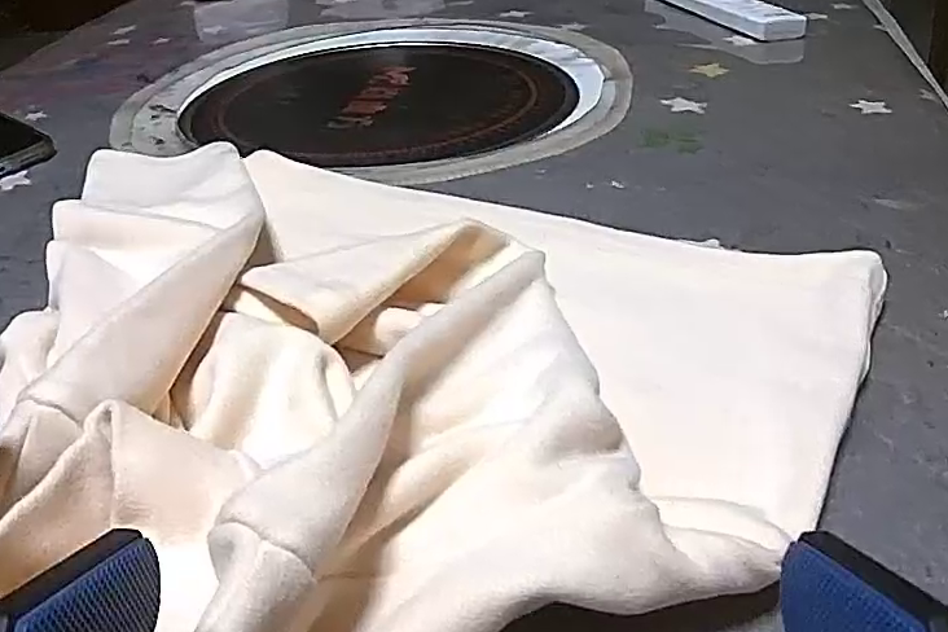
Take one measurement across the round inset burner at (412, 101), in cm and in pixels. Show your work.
True span ≈ 24.2 cm
Edge pixels: (181, 116), (576, 91)
Span in the image = sqrt((576 - 181)^2 + (116 - 91)^2) = 396 px
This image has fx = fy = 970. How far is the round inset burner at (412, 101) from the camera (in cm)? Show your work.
Depth = focal length * true span / span in the image = 970 * 24.2 / 396 = 59.3 cm
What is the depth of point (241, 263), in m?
0.322
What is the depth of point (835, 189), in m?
0.426
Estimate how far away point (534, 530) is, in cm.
20.4
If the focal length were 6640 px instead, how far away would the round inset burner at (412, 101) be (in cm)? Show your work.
Depth = focal length * true span / span in the image = 6640 * 24.2 / 396 = 405.8 cm
